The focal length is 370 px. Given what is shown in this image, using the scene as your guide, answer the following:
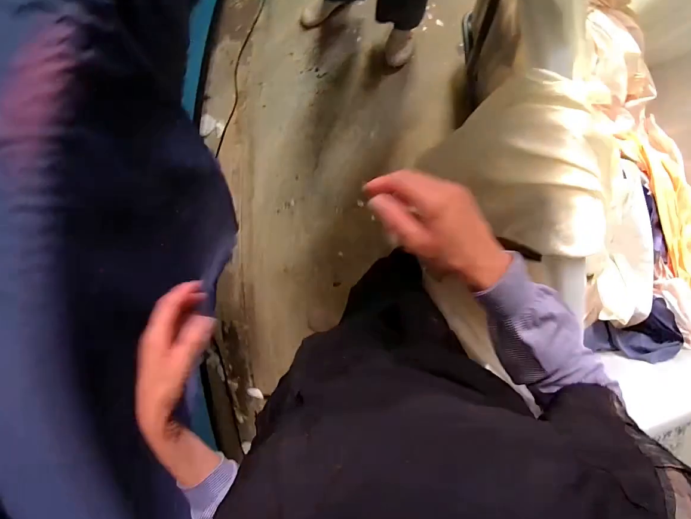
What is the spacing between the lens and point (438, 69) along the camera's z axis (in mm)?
1160

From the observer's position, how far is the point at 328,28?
1.171 metres

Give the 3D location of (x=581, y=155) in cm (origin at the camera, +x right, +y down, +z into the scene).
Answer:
(29.1, -13.5, 37.8)

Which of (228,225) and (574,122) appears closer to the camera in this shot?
(574,122)

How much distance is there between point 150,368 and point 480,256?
318 mm

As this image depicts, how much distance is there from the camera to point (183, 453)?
0.299 metres

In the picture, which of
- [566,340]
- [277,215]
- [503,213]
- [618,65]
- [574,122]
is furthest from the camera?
[277,215]

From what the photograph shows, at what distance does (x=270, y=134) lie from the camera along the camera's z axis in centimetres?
122.0

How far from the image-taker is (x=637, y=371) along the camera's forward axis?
2.015ft

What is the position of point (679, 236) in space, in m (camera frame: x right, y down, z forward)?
(0.800, -0.059, 0.616)

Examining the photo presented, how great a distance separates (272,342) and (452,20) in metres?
1.379

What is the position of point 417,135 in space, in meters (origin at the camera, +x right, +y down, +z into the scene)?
(0.239, -0.433, 1.211)

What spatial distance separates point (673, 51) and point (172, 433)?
4.385ft

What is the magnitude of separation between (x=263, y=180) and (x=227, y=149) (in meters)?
0.177

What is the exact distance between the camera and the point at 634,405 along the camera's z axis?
0.540m

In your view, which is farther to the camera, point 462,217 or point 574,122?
point 574,122

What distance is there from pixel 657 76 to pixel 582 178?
0.822 m

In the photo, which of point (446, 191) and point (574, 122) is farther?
point (574, 122)

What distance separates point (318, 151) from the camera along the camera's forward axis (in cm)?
123.6

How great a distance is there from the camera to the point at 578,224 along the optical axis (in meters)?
0.400

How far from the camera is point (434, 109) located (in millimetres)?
1194

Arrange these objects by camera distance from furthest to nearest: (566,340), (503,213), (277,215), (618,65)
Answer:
(277,215)
(618,65)
(503,213)
(566,340)

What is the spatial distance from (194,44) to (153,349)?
37.34 inches
